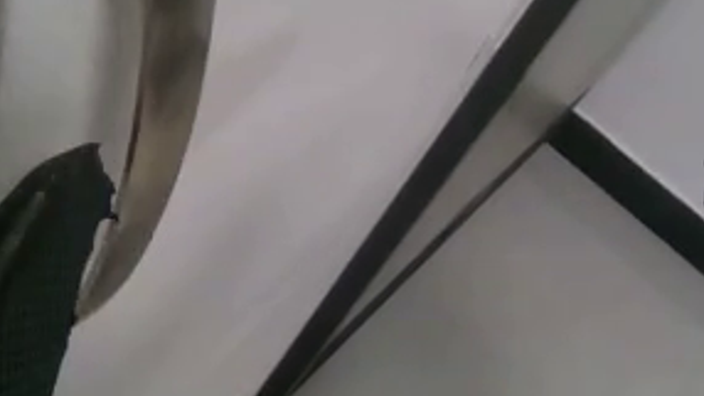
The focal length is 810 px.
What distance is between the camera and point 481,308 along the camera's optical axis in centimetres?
111.6

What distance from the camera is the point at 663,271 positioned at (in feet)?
4.442

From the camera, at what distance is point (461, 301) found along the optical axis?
3.628 ft

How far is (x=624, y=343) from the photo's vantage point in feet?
3.939

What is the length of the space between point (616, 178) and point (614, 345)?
0.328 meters

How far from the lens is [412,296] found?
1072mm

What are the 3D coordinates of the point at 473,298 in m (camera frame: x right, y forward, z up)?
(0.166, 1.118, -0.139)

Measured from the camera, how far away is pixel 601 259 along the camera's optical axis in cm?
129.7

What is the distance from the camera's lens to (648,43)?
1.256 m

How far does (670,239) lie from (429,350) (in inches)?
23.36

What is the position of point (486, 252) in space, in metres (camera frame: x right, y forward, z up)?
(0.195, 1.189, -0.079)

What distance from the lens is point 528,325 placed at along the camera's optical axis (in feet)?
3.729

